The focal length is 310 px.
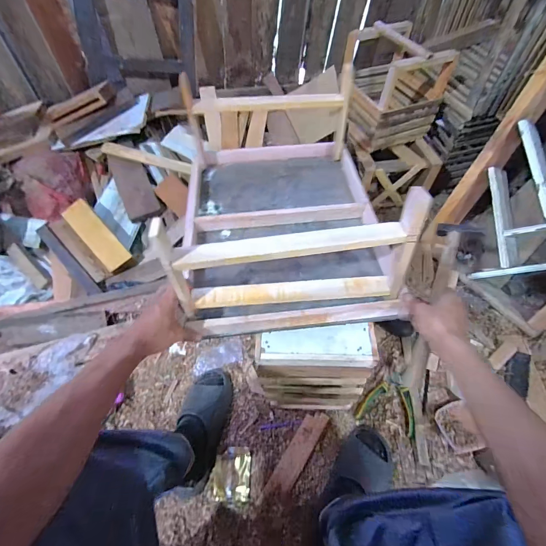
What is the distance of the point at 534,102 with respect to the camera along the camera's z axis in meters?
0.79

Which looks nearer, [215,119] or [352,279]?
[352,279]

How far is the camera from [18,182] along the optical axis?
3.319 feet

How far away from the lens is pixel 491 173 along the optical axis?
2.772 ft

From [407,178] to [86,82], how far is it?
1145mm

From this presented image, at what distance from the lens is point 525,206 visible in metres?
0.90

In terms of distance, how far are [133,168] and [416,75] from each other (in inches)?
38.35

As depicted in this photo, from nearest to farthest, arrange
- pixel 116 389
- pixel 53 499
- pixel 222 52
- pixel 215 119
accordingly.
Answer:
pixel 53 499 < pixel 116 389 < pixel 215 119 < pixel 222 52

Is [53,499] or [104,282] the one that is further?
[104,282]

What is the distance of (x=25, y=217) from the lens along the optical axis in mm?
1005

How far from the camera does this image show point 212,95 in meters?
1.10

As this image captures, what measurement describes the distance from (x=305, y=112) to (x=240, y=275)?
77.6 centimetres

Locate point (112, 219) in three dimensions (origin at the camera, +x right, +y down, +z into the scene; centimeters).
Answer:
(-52.3, -17.3, 102.2)

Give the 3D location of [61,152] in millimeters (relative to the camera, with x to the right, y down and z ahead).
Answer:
(-711, -406, 1056)

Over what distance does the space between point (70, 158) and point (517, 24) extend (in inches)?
50.48

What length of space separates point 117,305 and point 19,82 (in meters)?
0.86

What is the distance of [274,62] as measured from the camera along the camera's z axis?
1.28 m

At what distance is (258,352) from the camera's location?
0.52 m

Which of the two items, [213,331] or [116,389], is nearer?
[116,389]

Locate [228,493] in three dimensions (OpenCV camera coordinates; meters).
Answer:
(-0.093, 0.454, 0.649)

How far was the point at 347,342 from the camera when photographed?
20.35 inches

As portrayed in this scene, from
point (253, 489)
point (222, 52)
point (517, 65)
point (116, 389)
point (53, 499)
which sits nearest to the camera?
point (53, 499)

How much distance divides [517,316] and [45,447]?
1003 millimetres
